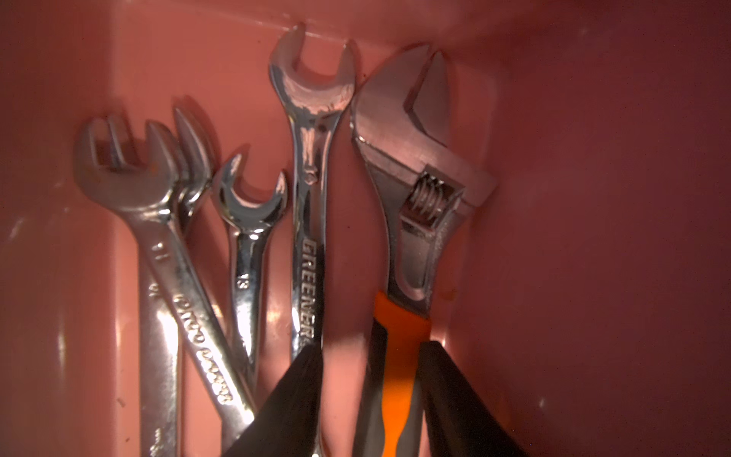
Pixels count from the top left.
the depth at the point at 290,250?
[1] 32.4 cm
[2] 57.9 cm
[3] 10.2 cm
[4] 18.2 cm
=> 3
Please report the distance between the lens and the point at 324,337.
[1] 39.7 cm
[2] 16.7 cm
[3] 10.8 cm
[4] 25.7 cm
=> 3
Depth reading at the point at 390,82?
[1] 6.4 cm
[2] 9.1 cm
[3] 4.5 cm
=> 2
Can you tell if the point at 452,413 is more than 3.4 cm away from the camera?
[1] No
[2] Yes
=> 2
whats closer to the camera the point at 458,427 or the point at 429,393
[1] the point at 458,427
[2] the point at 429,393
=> 1
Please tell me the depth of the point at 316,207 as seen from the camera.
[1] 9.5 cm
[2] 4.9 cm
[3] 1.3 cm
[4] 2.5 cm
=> 1
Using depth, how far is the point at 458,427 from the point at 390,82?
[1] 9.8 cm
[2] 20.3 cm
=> 1
